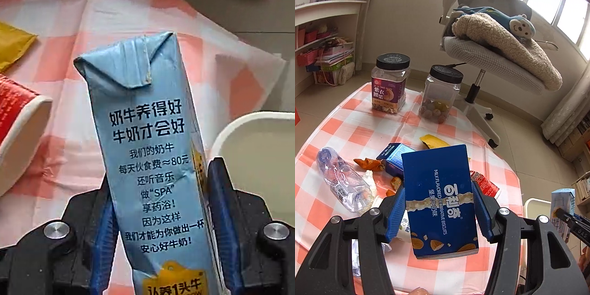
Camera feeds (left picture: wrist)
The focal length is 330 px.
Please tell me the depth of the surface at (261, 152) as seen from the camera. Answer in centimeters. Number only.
27.9
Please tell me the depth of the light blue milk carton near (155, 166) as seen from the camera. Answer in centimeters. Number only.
9.7
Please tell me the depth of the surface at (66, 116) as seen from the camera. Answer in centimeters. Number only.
28.9
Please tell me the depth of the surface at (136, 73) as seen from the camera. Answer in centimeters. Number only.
9.5
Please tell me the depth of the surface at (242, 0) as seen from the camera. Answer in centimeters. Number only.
63.7
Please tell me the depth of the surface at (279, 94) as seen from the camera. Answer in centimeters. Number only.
54.6
